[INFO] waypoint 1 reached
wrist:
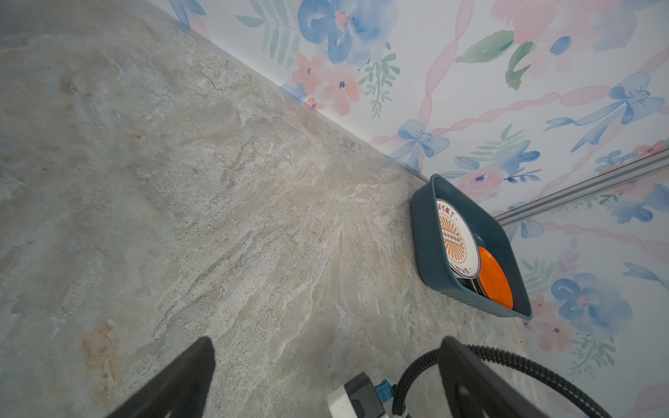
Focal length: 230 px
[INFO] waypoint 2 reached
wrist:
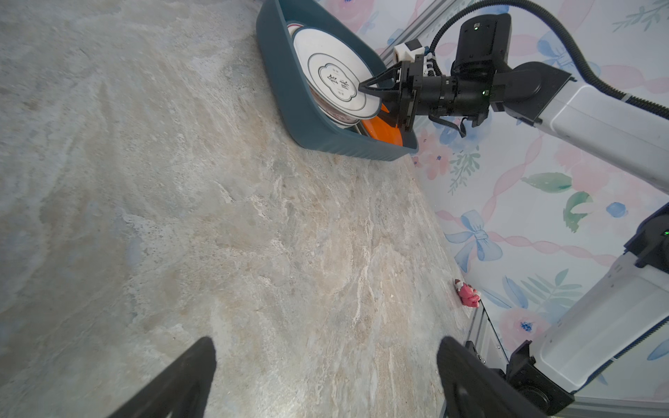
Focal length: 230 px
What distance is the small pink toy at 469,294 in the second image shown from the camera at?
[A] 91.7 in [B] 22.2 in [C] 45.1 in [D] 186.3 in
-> B
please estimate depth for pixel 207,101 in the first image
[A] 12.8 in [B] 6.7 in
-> A
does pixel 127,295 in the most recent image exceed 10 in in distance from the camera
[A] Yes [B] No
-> B
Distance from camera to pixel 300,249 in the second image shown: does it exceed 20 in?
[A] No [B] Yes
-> A
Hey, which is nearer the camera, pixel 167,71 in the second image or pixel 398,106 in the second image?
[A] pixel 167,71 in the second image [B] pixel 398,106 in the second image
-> A
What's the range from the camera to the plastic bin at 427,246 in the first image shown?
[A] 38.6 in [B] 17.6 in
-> B
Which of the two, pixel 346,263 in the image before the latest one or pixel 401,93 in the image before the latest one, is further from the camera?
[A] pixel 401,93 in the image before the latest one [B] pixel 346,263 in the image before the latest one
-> A
